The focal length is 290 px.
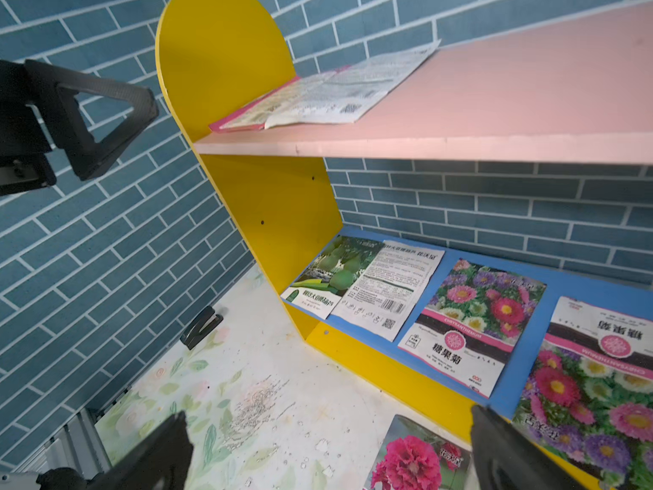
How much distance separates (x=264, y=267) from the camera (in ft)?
1.578

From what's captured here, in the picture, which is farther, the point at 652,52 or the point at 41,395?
the point at 41,395

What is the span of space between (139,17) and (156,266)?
52.1 centimetres

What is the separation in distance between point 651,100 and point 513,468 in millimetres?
170

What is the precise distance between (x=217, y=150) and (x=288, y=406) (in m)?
0.418

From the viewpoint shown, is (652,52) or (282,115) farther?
(282,115)

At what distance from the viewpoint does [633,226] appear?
1.488ft

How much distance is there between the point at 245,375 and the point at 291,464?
0.658ft

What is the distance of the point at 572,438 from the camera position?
25.6cm

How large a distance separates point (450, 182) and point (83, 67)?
76.7cm

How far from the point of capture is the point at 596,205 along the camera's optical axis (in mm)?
468

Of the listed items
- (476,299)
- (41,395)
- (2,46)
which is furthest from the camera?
(41,395)

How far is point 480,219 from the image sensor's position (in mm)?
613

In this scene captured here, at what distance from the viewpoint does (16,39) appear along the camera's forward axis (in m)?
0.501

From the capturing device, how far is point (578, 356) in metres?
0.303

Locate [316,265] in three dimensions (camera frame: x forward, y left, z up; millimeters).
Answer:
(537, 20, -38)

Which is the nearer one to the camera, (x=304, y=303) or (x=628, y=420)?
(x=628, y=420)

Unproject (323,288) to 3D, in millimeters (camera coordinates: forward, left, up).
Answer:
(484, 5, -70)

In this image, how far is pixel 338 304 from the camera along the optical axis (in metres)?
0.449

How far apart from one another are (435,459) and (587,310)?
10.25 inches

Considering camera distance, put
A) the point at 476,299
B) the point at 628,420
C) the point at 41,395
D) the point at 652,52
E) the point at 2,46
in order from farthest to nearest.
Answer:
the point at 41,395, the point at 2,46, the point at 476,299, the point at 628,420, the point at 652,52

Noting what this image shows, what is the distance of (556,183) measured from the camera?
0.487 meters

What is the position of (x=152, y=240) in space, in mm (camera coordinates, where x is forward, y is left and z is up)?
(715, 439, 10)
